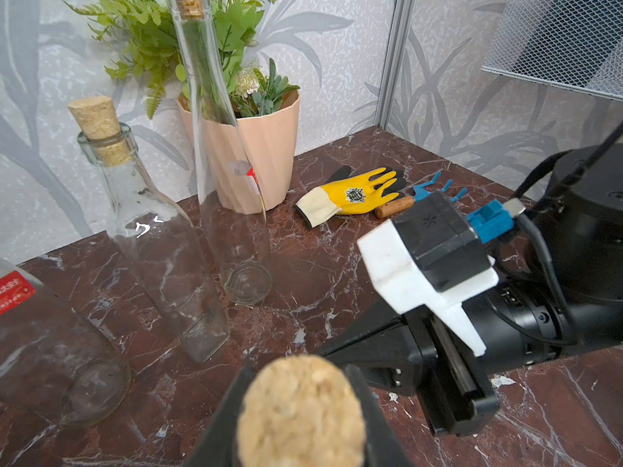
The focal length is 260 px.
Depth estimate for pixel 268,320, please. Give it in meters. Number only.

0.359

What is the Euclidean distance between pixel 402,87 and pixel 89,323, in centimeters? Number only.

85.9

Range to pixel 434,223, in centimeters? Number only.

11.4

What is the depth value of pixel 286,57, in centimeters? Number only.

55.9

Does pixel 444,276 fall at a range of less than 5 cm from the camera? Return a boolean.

false

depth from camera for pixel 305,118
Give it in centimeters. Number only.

67.0

